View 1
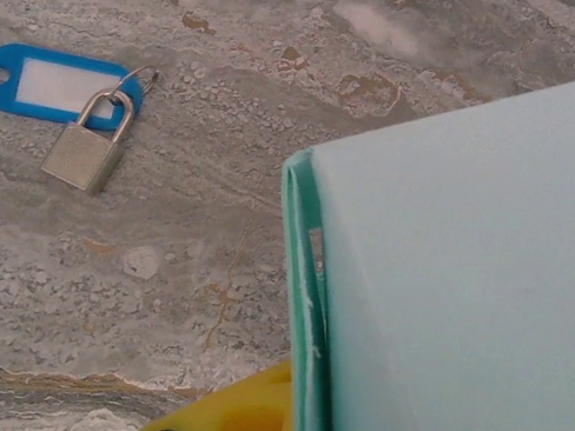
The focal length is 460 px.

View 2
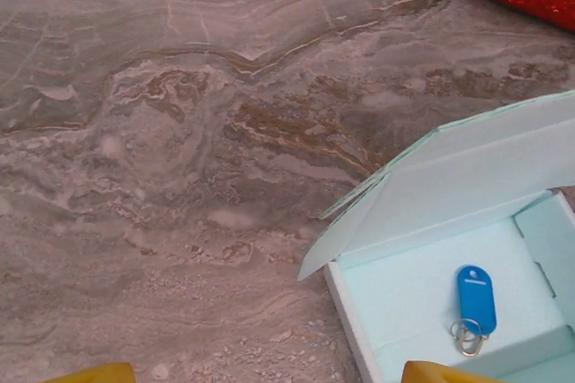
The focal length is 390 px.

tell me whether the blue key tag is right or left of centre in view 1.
Left

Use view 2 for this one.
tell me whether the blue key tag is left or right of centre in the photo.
Right

